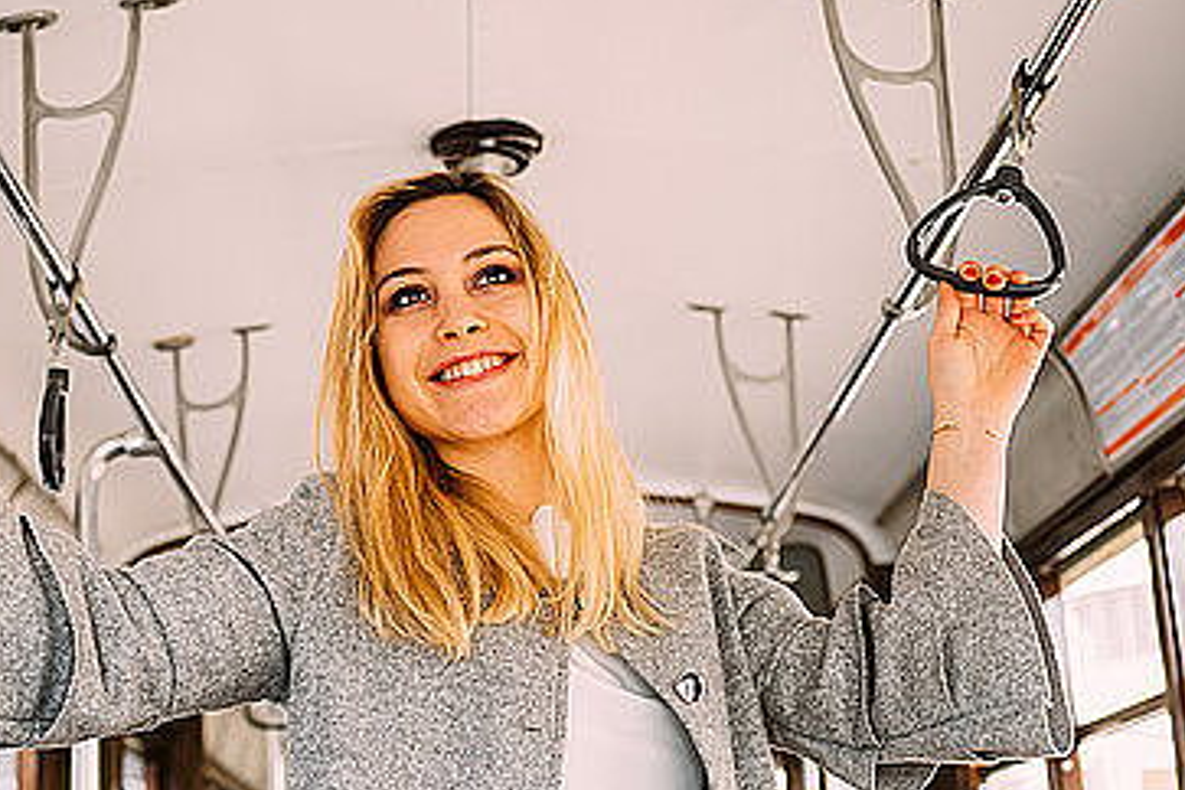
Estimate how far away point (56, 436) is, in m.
2.641
